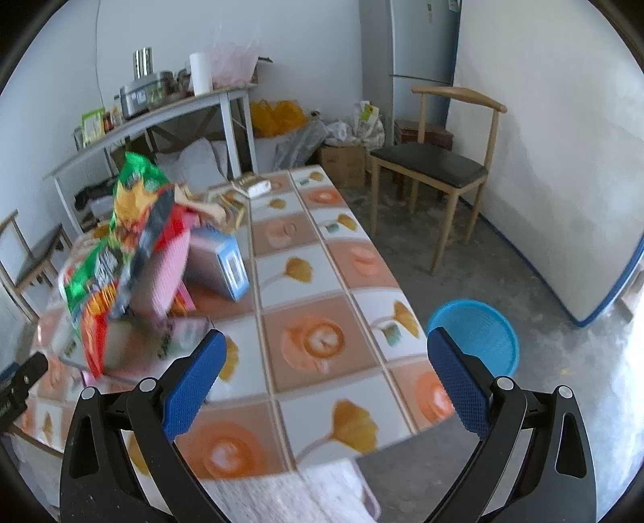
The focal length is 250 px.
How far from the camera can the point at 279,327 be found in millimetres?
233

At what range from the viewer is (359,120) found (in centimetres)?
167.3

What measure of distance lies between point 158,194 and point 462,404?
249 millimetres

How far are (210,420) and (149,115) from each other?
100.3 centimetres

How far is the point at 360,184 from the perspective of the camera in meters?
1.534

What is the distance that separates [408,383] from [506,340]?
0.504 metres

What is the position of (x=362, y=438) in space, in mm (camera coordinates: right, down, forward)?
(26, 132, 154)

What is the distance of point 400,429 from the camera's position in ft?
0.513

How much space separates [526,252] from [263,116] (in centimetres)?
178.8

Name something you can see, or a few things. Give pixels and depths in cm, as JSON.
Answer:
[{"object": "pink box", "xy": [169, 274], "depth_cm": 20.2}, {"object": "wooden chair", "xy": [443, 169], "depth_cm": 74.8}, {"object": "blue basket", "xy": [479, 330], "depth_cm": 58.4}]

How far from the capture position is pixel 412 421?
163 millimetres

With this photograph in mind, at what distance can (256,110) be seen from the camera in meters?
1.417

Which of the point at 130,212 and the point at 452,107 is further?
the point at 452,107

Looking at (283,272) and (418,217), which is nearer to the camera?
(283,272)

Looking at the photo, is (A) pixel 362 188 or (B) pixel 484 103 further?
(A) pixel 362 188

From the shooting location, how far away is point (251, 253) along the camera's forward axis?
1.069ft

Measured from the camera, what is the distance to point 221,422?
0.529ft

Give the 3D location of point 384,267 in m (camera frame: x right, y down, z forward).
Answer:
(0.074, 0.003, 0.323)
